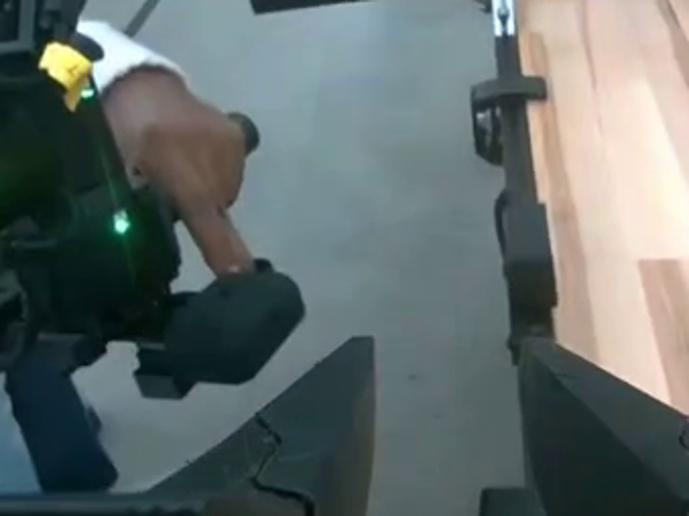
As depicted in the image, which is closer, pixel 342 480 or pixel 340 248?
pixel 342 480

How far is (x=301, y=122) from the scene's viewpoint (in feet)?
6.531

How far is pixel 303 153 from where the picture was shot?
6.183 ft

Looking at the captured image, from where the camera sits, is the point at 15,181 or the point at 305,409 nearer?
the point at 305,409

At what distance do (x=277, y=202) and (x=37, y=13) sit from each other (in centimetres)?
155.0

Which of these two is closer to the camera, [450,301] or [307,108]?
[450,301]

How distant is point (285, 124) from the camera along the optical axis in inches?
78.67

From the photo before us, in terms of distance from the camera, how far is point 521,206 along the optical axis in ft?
1.229

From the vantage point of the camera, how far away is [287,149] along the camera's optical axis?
75.46 inches

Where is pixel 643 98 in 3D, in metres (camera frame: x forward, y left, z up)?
(0.504, -0.238, 0.127)

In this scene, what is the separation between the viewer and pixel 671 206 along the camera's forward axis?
1.379ft

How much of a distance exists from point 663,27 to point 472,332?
0.856m

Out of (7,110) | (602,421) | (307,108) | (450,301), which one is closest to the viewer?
(602,421)

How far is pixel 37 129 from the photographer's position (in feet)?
0.724

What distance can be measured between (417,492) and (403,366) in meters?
0.264

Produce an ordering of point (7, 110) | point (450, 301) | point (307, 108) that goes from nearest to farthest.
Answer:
point (7, 110) → point (450, 301) → point (307, 108)

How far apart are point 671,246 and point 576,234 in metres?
0.059

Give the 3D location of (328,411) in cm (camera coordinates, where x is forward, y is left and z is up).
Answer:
(7.7, 0.2, -1.8)

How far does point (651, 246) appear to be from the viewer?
1.319 feet

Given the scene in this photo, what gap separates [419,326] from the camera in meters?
1.384

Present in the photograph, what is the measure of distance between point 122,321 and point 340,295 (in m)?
1.230

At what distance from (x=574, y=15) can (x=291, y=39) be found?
6.180ft

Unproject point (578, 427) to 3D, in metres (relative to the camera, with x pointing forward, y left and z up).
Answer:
(0.079, -0.029, -0.021)
